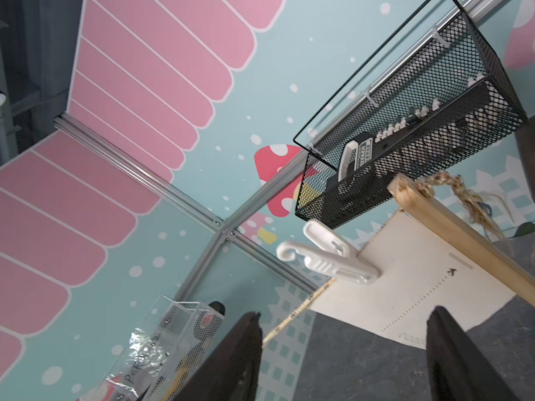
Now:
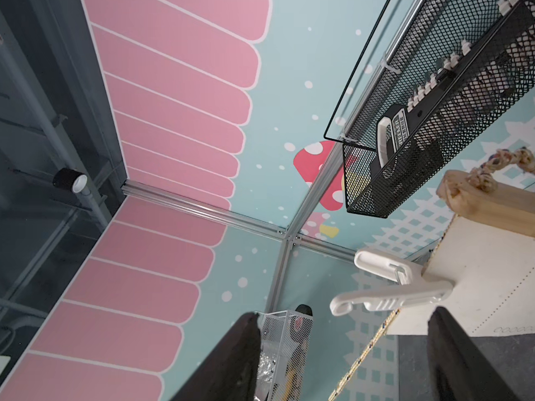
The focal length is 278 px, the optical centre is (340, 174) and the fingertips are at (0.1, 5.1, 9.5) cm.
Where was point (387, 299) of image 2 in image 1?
[324, 260]
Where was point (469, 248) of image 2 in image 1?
[400, 242]
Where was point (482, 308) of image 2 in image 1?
[395, 307]
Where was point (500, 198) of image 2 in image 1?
[433, 203]
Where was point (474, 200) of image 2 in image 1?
[415, 197]
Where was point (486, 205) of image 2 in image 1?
[422, 204]
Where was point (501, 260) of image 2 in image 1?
[420, 265]
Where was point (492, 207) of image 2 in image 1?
[426, 207]
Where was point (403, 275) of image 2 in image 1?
[340, 253]
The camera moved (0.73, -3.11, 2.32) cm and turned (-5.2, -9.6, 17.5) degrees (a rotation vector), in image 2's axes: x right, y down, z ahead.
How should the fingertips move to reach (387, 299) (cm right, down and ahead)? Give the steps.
In image 1: (324, 260)
Lens distortion: small
Corrected for the turn = (324, 260) rotated by (5.2, 9.6, -17.5) degrees = (392, 228)
Parallax in y = 228 − 299 = -71 px
Pixels from centre = 228 − 174 = 54 px
Depth = (focal length × move down − pixels from centre × move ahead) ÷ parallax = (278 × (-3.11) − 54 × 2.32) ÷ (-71) = (-864.58 − 125.28) ÷ (-71) = -989.86 ÷ (-71) = 13.9 cm
Right of the camera ≈ 2.4 cm
Down from the camera ≈ 5.8 cm
Offset = (right, down, depth) − fingertips = (2.4, 5.8, 13.9) − (0.1, 5.1, 9.5) = (2.3, 0.7, 4.4) cm
Between the fingers? no
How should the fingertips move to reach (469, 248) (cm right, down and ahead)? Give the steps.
In image 1: (400, 242)
Lens distortion: small
Corrected for the turn = (400, 242) rotated by (5.2, 9.6, -17.5) degrees = (464, 190)
Parallax in y = 190 − 248 = -58 px
Pixels from centre = 190 − 174 = 16 px
Depth = (focal length × move down − pixels from centre × move ahead) ÷ parallax = (278 × (-3.11) − 16 × 2.32) ÷ (-58) = (-864.58 − 37.12) ÷ (-58) = -901.7 ÷ (-58) = 15.5 cm
Right of the camera ≈ 7.3 cm
Down from the camera ≈ 3.8 cm
Offset = (right, down, depth) − fingertips = (7.3, 3.8, 15.5) − (0.1, 5.1, 9.5) = (7.2, -1.3, 6.0) cm
Between the fingers? no
